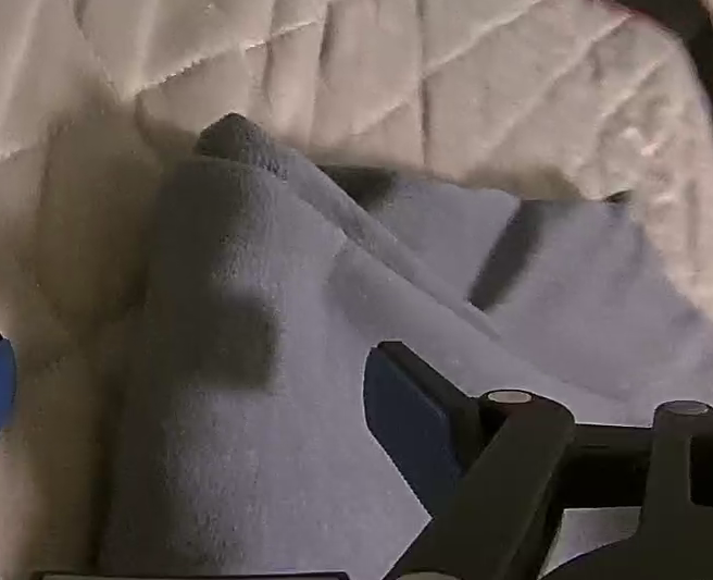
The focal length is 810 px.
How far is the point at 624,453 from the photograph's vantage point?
0.333 ft

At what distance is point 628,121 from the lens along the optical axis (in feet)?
1.662

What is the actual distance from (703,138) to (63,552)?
1.938ft

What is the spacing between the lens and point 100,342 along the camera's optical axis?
0.555 feet

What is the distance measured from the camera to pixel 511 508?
3.27 inches

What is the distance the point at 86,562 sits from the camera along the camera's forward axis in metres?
0.155

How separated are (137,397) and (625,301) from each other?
9.93 inches

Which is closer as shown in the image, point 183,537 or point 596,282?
point 183,537

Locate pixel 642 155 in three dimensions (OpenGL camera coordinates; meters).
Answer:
(0.191, 0.082, -0.510)

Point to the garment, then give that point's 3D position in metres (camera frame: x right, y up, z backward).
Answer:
(226,261), at (-0.027, 0.006, -0.171)

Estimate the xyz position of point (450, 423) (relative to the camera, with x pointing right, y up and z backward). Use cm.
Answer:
(1.4, -1.9, -11.6)

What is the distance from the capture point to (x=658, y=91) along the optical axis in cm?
54.0

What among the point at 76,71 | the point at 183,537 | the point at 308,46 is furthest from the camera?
the point at 308,46

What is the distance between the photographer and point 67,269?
0.166 metres

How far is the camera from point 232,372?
0.168 m

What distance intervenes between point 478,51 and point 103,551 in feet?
0.949

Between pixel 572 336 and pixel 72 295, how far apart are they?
0.668ft

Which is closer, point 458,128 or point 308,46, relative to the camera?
point 308,46
